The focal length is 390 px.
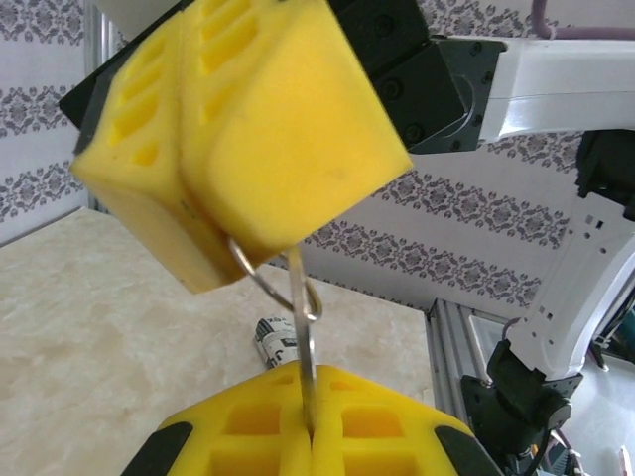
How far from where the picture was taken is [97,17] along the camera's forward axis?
659mm

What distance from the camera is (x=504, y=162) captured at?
667mm

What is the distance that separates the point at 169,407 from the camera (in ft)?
1.44

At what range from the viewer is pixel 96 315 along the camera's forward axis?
53.4cm

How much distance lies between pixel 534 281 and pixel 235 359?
0.58m

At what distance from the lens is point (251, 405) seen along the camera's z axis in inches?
2.83

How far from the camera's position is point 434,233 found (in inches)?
29.05

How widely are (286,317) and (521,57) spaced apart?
49.8 centimetres

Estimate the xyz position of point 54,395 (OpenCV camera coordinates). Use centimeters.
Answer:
(-27.8, 16.7, 41.7)

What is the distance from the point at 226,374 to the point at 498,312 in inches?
22.00

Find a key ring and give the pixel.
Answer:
[281, 286]

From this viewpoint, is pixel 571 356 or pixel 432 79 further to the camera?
pixel 571 356

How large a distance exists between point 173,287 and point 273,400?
59.8cm

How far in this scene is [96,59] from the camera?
2.263 ft

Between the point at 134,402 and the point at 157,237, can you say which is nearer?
the point at 157,237

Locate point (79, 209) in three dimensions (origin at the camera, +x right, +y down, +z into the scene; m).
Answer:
(-0.464, -0.063, 0.778)

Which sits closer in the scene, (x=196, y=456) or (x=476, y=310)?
(x=196, y=456)

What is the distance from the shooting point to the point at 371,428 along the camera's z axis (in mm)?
74
